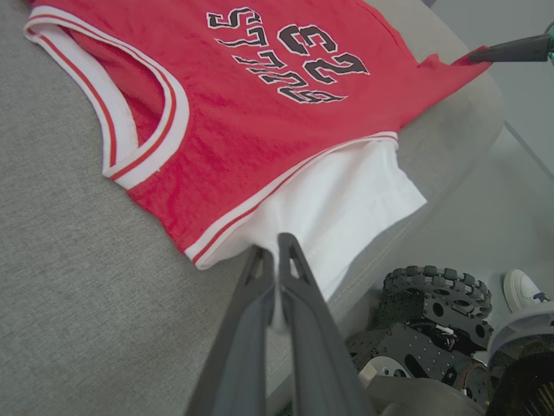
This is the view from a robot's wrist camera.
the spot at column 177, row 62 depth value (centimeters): 24.8
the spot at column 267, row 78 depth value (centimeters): 27.8
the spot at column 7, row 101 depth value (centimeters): 18.9
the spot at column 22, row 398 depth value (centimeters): 13.3
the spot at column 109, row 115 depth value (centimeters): 20.8
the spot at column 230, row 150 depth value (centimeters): 22.2
